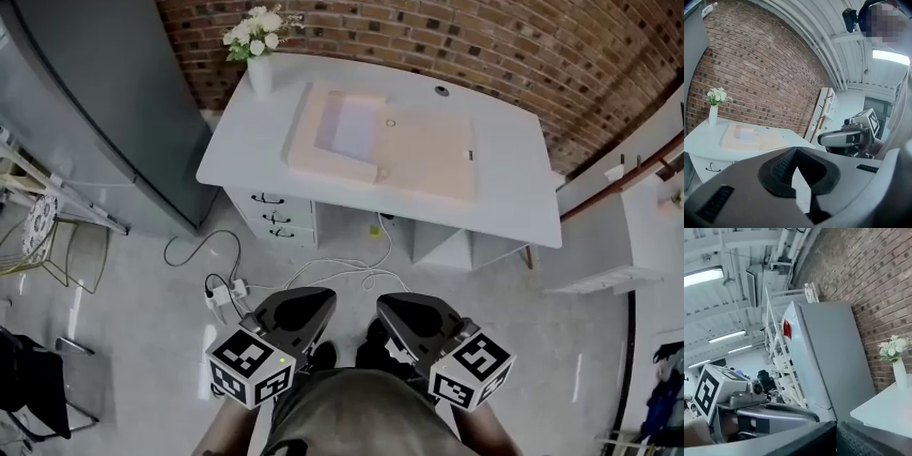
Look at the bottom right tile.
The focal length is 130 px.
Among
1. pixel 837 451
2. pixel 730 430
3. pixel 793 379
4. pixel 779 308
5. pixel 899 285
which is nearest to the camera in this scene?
pixel 837 451

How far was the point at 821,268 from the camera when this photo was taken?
5.482ft

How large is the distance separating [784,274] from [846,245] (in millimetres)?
1585

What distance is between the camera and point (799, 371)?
1.28 metres

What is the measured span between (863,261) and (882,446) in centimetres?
132.9

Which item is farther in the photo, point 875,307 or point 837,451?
point 875,307

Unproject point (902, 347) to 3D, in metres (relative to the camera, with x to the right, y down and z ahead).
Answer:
(0.573, 0.016, 0.574)

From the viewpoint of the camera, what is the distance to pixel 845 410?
95.0 centimetres

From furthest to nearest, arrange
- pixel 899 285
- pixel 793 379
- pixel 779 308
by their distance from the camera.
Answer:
pixel 779 308 > pixel 793 379 > pixel 899 285

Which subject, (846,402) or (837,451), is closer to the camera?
(837,451)

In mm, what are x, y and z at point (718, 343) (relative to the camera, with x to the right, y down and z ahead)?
(-2893, 14, 4730)

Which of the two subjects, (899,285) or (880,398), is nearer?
(880,398)

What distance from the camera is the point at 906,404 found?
1.428ft

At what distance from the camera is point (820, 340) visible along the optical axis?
1032 millimetres

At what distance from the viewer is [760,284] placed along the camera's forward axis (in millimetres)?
2738

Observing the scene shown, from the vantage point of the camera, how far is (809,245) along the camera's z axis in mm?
1846

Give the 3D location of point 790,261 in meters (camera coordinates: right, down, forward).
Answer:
(-0.185, -1.336, 2.112)

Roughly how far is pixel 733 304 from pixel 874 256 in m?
3.81

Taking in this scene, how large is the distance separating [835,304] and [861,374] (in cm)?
69.6

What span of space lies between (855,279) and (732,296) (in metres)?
3.34

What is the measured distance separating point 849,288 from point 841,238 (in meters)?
0.57

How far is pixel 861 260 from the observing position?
3.308 ft

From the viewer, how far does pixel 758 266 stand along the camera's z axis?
2384mm
